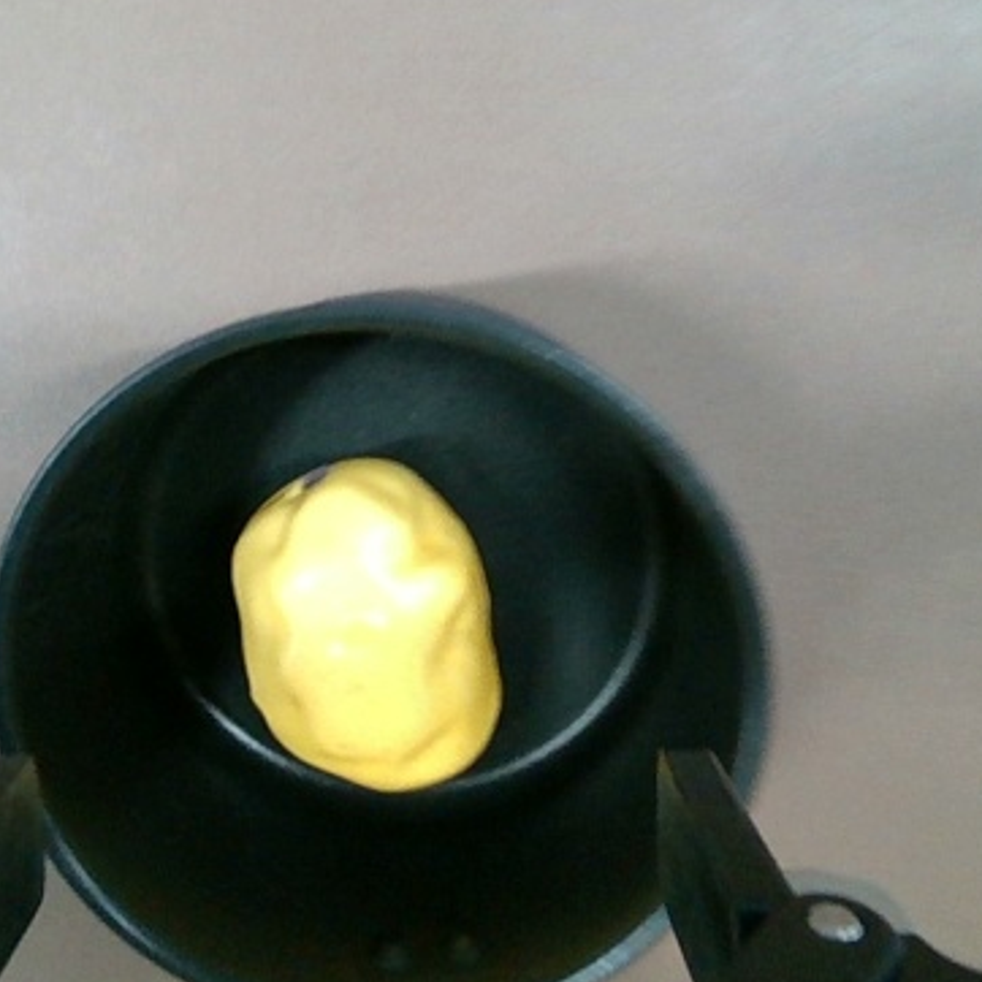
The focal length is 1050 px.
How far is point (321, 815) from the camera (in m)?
0.304
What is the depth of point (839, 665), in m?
0.306
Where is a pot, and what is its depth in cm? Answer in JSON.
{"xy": [85, 627], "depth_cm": 27.3}
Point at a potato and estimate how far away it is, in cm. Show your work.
Location: (367, 619)
Endpoints: (343, 459), (389, 792)
Apparent span = √((389 - 343)² + (792 - 459)²) = 336 px
True span ≈ 8.6 cm
Distance = focal length × true span / apparent span = 1050 × 8.6 / 336 = 26.9 cm
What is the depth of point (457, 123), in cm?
28.4
